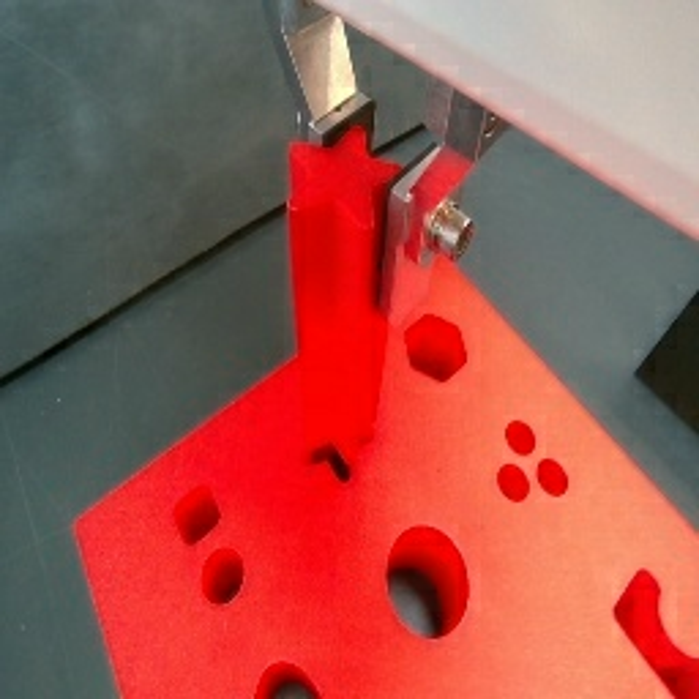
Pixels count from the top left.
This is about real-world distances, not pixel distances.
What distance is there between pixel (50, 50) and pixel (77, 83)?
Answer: 0.019 metres.
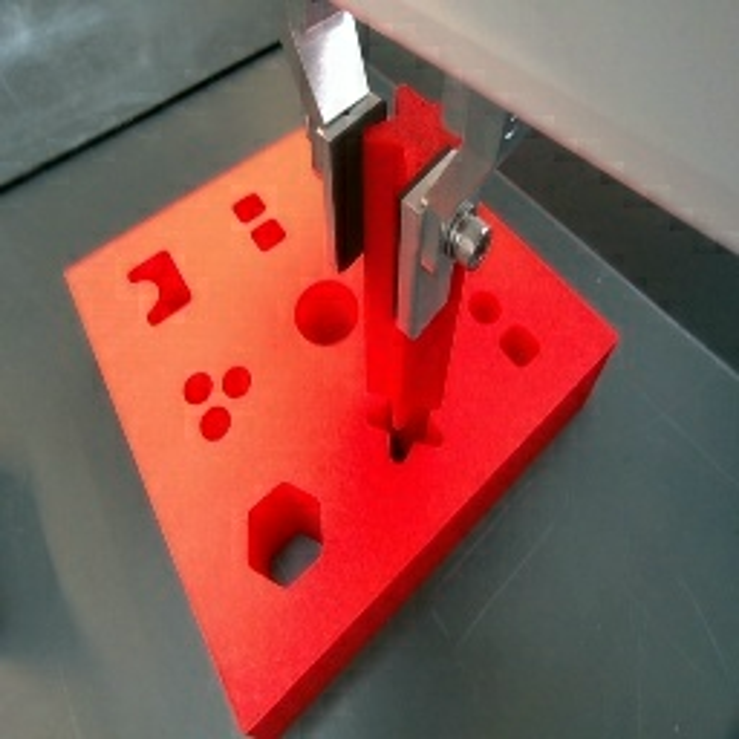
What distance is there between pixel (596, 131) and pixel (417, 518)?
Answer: 0.155 metres.
